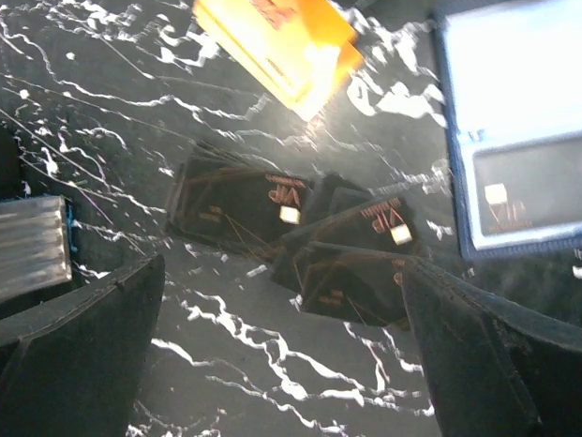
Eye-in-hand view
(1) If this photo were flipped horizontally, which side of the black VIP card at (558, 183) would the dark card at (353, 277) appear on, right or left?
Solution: Right
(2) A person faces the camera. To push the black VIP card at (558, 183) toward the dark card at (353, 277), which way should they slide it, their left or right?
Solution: Right
